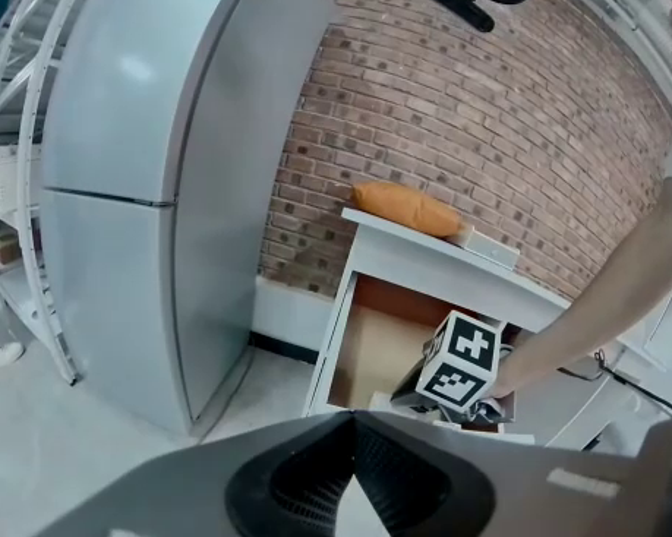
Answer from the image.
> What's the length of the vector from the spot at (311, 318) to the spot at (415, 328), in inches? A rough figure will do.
about 23 inches
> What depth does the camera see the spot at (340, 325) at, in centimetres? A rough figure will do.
about 33 centimetres
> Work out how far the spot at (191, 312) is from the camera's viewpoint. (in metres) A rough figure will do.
about 0.49 metres
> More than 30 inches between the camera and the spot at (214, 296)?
no
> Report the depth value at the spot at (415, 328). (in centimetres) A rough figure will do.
about 48 centimetres
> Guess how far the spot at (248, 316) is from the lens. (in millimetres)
about 950 millimetres
